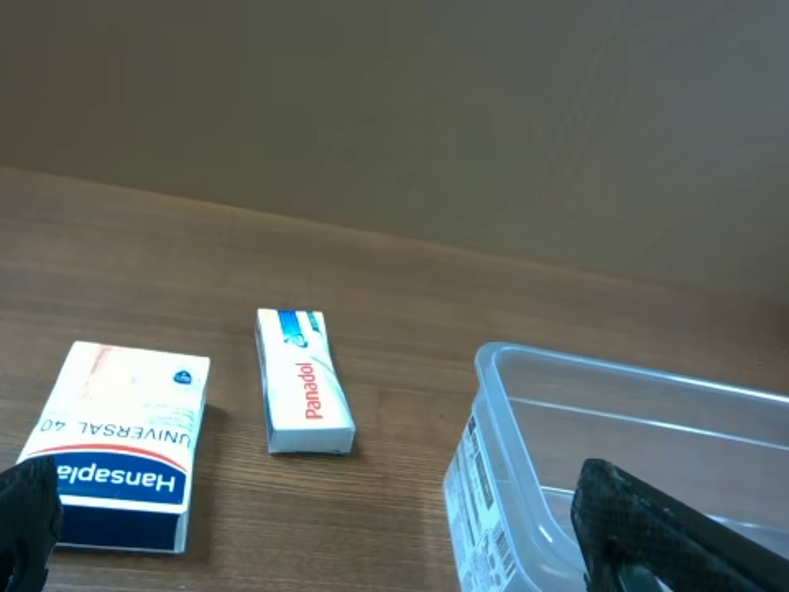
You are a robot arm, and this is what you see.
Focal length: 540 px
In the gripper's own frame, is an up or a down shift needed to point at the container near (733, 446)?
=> Down.
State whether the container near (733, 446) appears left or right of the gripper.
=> Right.
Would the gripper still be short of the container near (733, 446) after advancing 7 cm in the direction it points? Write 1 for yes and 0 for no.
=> 1
